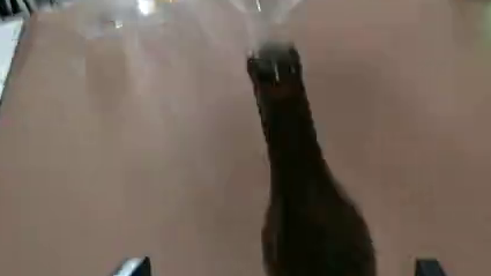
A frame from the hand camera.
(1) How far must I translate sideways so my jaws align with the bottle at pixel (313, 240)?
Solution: right: 0.9 centimetres
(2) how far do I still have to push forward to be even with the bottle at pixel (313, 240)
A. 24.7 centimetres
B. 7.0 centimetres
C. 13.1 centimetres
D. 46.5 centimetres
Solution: C.
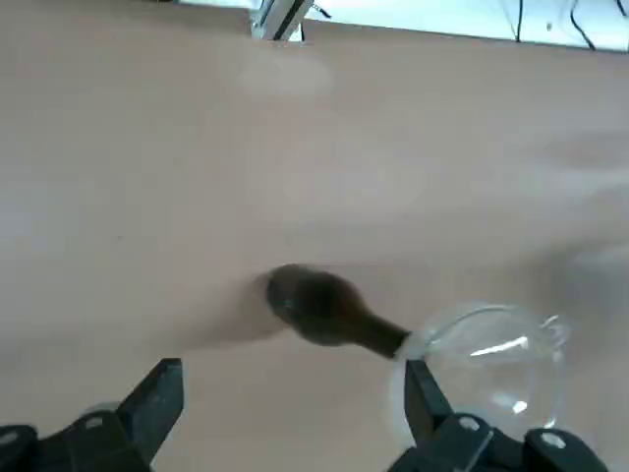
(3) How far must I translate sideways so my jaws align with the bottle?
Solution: right: 0.5 centimetres
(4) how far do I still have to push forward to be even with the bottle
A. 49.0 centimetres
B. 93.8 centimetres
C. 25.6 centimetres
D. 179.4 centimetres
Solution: C.
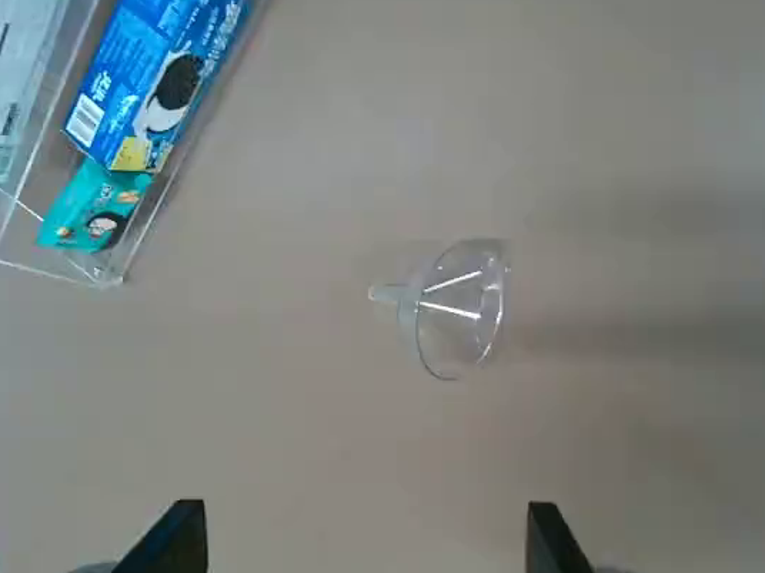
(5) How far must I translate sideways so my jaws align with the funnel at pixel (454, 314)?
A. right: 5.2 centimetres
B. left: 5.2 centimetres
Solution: A.
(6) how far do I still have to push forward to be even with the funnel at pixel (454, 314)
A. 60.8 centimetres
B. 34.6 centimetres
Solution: B.
